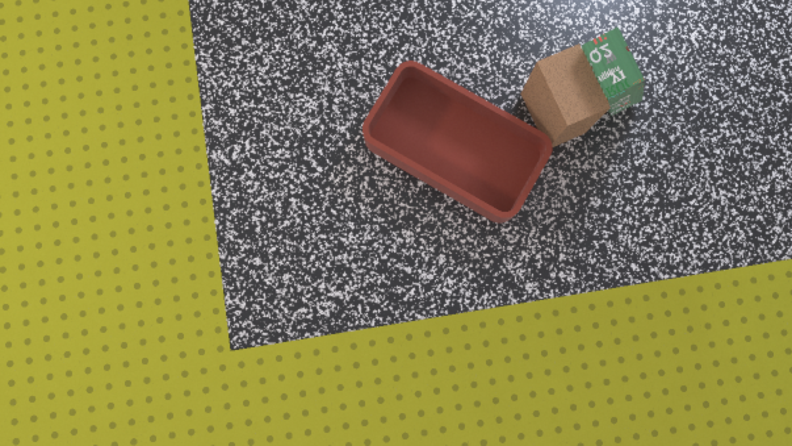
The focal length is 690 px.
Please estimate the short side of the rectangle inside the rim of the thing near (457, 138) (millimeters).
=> 95 millimetres.
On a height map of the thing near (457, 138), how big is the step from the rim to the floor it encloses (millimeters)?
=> 38 millimetres.
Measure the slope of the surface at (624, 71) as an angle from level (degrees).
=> 19°.
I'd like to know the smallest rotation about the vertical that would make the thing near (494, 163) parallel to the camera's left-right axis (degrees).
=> 30°.
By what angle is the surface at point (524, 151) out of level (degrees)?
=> 0°.
